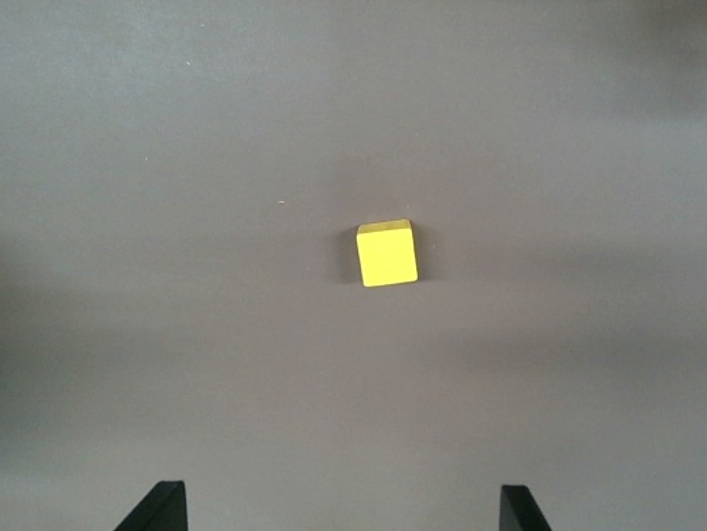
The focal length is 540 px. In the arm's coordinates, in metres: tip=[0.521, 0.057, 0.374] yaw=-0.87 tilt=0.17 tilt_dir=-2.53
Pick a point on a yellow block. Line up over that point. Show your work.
Yellow block: at (385, 243)
Spot straight below the gripper: (373, 266)
Gap right in the picture ≈ 0.011 m
Gap up in the picture ≈ 0.021 m
Picture right, in the arm's axes = (cos(yaw), sin(yaw)) = (cos(-0.87), sin(-0.87)) = (0.645, -0.764)
Picture up, in the arm's axes = (-sin(yaw), cos(yaw)) = (0.764, 0.645)
Move = gap right × picture right + gap up × picture up = 0.011 × (0.645, -0.764) + 0.021 × (0.764, 0.645) = (0.023, 0.005) m
Goal = tip + move = (0.521, 0.057) + (0.023, 0.005) = (0.544, 0.062) m
Length of the move = √(0.023² + 0.005²) = 0.024 m
Lined up before moving (within 0.02 m)? 0.024 ≥ 0.02, so no
